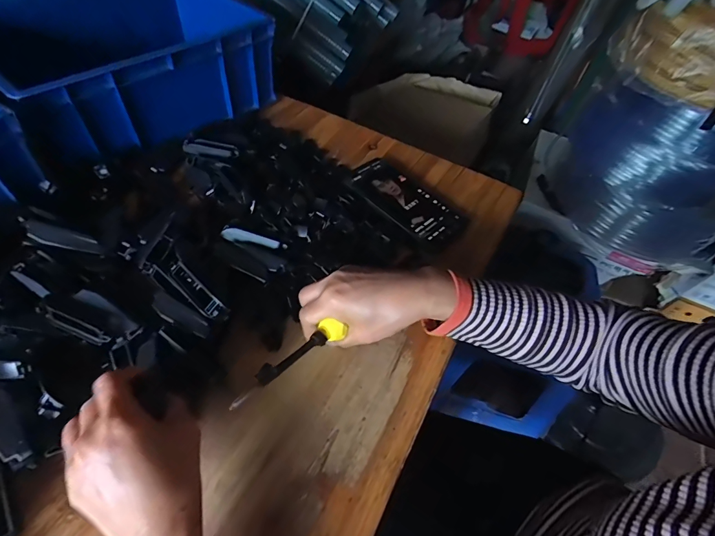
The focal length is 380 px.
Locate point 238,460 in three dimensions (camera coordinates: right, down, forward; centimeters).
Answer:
(-9.8, 15.9, 31.0)

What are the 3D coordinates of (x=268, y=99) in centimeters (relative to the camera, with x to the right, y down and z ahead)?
(-14.6, -27.7, 61.7)

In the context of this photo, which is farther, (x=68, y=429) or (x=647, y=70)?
(x=647, y=70)

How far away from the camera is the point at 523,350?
0.352 metres

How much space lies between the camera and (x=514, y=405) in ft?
2.960

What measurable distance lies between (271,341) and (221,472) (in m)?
0.117

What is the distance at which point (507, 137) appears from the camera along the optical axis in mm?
1090

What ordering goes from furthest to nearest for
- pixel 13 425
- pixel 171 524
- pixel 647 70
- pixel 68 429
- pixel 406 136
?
pixel 406 136 → pixel 647 70 → pixel 13 425 → pixel 68 429 → pixel 171 524

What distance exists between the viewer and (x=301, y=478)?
303 mm

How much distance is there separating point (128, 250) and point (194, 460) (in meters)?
0.234

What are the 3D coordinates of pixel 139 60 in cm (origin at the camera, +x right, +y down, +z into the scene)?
(-25.7, -24.5, 44.4)

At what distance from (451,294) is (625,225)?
27.19 inches

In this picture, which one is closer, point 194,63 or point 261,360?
point 261,360

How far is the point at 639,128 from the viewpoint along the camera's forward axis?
74.7cm

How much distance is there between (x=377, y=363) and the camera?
0.369 meters

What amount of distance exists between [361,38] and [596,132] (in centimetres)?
66.8

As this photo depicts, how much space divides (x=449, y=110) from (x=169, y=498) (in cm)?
102.5

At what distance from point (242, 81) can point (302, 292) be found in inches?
15.39

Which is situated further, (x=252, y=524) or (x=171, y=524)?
(x=252, y=524)

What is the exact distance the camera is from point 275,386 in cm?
34.9

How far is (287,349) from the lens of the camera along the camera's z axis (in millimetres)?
368

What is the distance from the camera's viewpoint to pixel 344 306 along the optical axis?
315mm

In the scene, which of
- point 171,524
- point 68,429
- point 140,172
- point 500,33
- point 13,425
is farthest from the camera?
point 500,33
